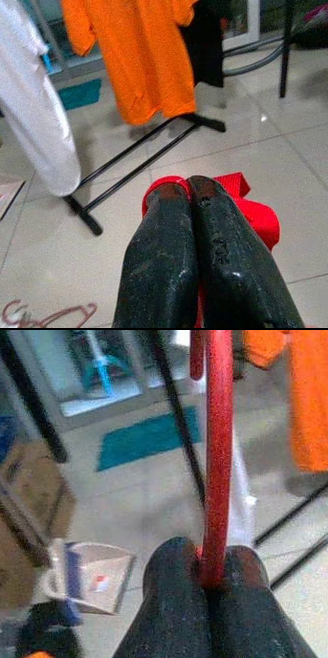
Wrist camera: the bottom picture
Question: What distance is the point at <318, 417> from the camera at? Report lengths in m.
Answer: 1.039

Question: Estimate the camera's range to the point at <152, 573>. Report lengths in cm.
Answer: 8.0

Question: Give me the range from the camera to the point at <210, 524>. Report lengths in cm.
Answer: 8.1

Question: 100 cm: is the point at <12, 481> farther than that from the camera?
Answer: yes

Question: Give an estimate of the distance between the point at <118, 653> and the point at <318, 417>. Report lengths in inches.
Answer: 42.0

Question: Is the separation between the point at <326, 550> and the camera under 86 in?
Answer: yes

